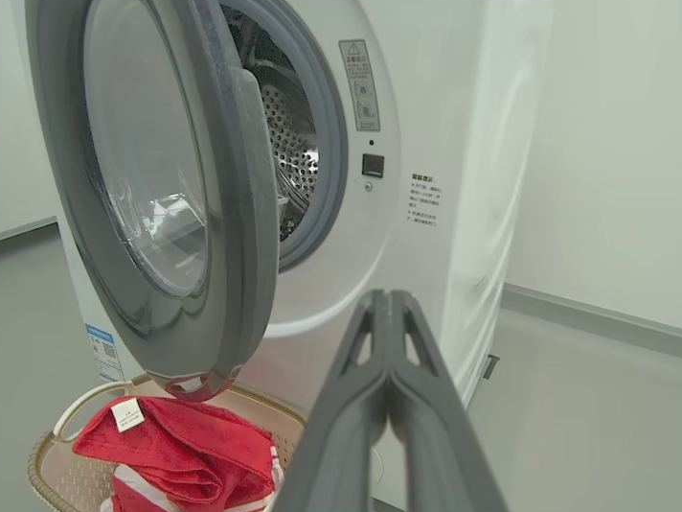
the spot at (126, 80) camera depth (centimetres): 57.4
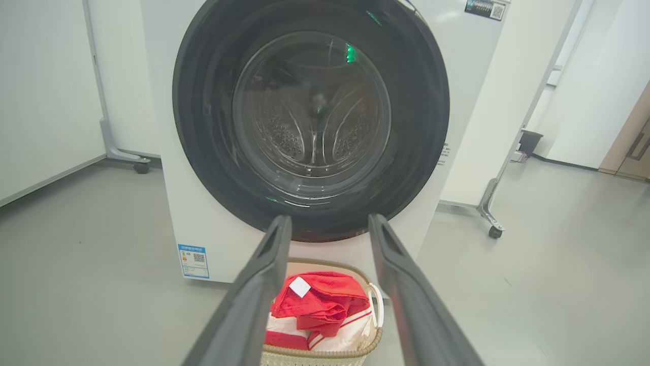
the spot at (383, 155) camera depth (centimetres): 49.7
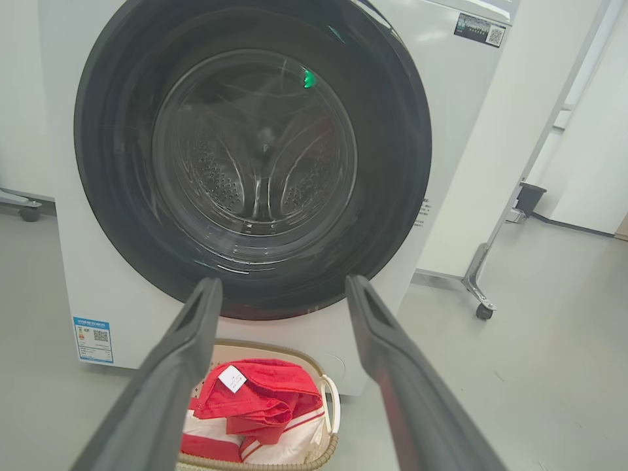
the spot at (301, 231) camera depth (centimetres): 54.0
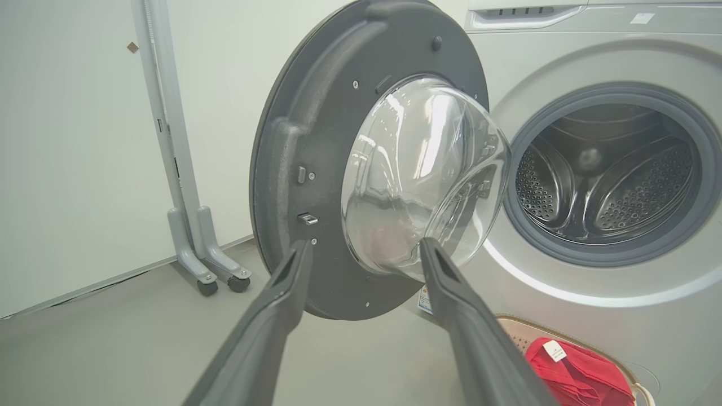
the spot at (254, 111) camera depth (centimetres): 92.7
